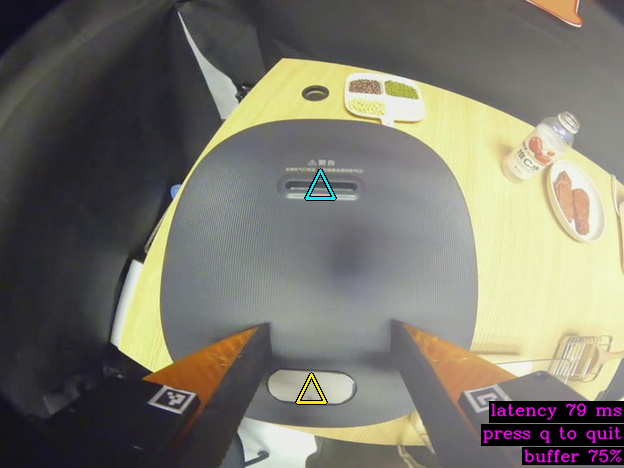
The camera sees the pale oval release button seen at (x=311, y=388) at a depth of 14.6 centimeters.
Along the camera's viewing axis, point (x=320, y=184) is 19.4 centimeters out.
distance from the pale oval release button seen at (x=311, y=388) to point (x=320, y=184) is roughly 16.6 centimeters
